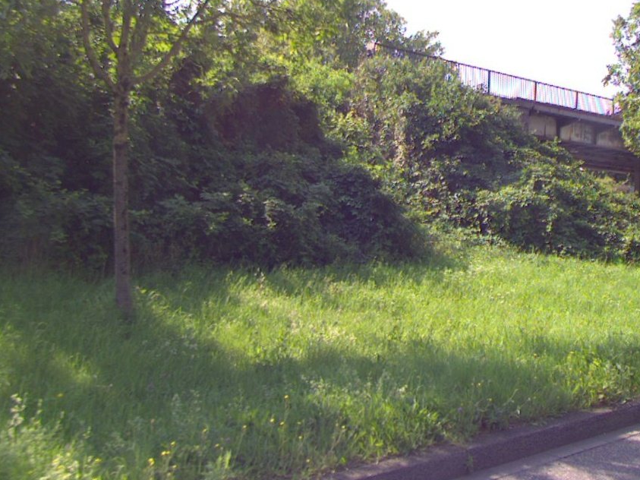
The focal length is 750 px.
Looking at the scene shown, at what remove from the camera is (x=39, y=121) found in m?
12.0

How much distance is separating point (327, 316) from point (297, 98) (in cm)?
832

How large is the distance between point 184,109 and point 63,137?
2132 millimetres

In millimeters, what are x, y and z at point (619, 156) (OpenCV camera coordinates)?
(18380, -4963, 45166)

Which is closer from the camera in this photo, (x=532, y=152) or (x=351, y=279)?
(x=351, y=279)

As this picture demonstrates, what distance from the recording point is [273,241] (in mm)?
11638

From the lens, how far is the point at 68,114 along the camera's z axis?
11722 millimetres

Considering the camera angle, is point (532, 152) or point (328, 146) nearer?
point (328, 146)

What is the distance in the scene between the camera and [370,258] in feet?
41.9

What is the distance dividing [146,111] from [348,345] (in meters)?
6.67

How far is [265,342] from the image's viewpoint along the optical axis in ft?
22.4

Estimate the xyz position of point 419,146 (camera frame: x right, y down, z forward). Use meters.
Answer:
(2.63, -2.35, 19.61)

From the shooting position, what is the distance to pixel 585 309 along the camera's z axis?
10079 mm

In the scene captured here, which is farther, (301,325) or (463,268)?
(463,268)

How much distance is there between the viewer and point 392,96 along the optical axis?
20.2 metres

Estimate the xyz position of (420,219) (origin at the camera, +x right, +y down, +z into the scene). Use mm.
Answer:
(2249, -435, 16624)

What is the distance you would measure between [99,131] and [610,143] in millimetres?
32194

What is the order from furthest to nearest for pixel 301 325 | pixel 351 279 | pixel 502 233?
pixel 502 233 > pixel 351 279 > pixel 301 325

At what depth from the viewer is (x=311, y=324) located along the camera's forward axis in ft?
26.0

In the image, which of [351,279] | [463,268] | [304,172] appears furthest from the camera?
[304,172]

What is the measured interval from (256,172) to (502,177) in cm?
744

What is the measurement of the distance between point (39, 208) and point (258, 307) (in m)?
3.65

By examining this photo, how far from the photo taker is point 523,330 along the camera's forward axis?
811 cm
